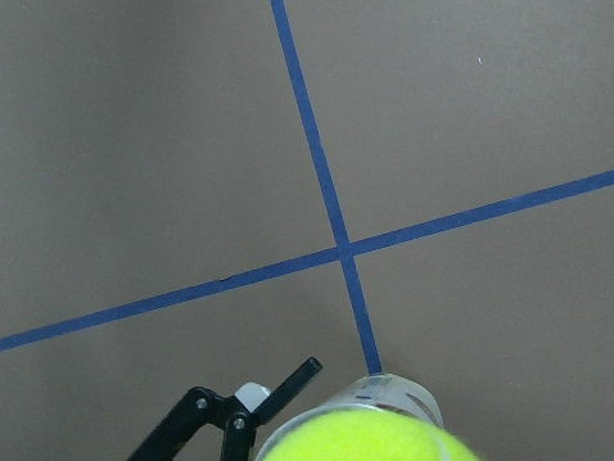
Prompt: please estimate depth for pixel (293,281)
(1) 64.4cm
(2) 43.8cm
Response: (2)

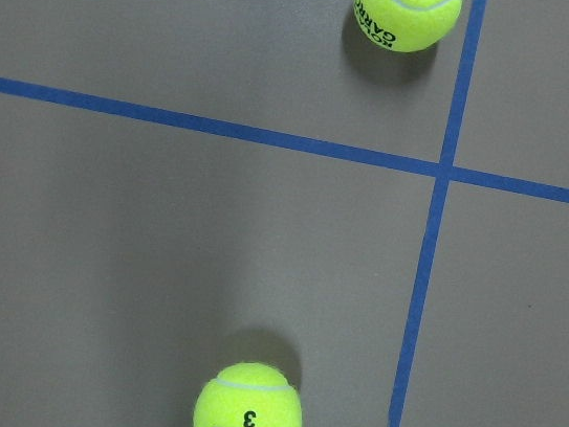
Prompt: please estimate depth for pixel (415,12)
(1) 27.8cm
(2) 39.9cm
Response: (1)

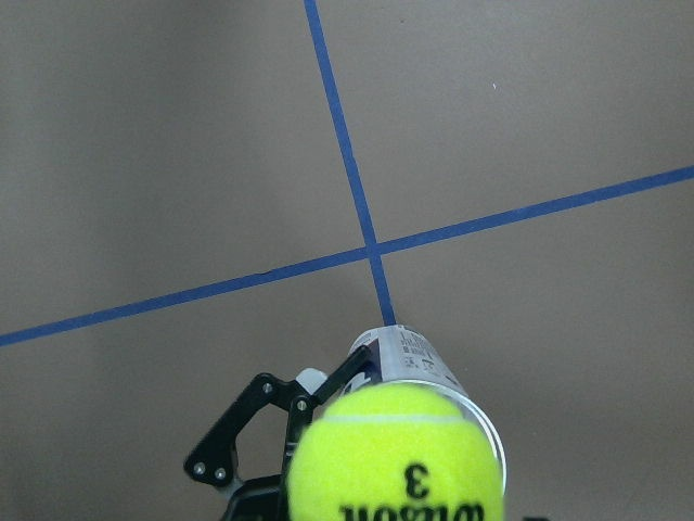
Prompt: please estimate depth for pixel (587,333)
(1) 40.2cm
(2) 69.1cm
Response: (1)

